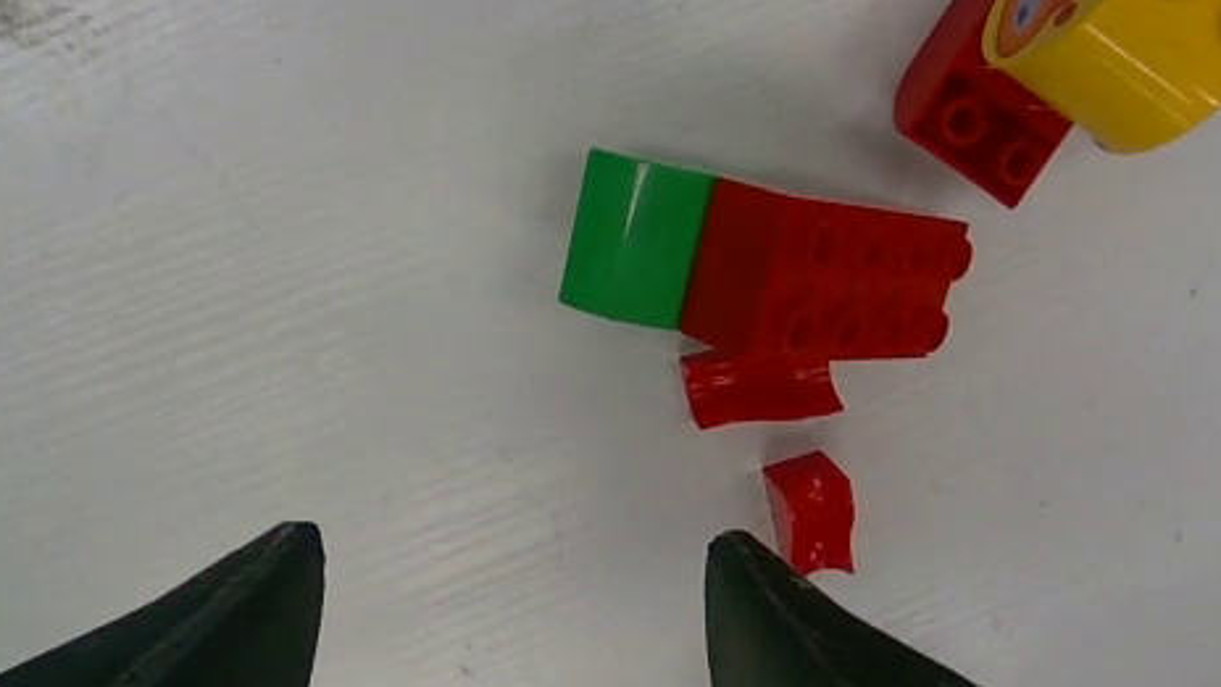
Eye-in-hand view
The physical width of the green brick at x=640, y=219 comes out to 0.024 meters.
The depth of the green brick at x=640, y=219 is 0.197 meters.
